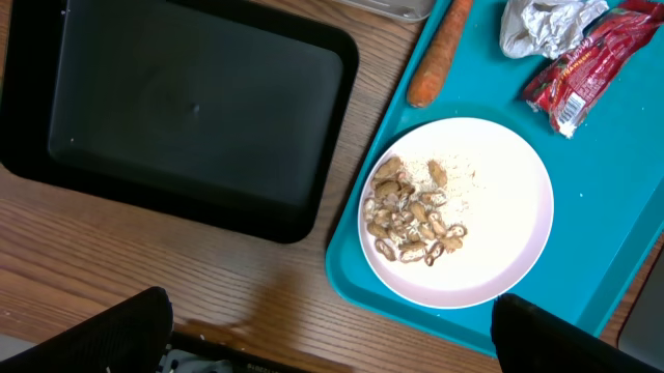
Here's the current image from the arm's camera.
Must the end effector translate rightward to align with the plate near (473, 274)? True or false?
true
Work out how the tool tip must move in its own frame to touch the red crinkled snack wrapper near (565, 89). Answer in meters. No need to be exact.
The gripper should go 0.20 m right, 0.02 m up and 0.23 m forward.
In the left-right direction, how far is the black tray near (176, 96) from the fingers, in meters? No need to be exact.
Roughly 0.14 m left.
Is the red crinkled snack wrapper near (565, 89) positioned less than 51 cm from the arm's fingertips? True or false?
true
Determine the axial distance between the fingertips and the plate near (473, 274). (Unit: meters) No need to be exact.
It's 0.20 m.
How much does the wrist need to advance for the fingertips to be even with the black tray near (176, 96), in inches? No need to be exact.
9 in in the pointing direction.
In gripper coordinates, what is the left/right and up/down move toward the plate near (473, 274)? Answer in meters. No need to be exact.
The in-plane displacement from the gripper axis to the plate near (473, 274) amounts to 0.14 m right and 0.16 m down.
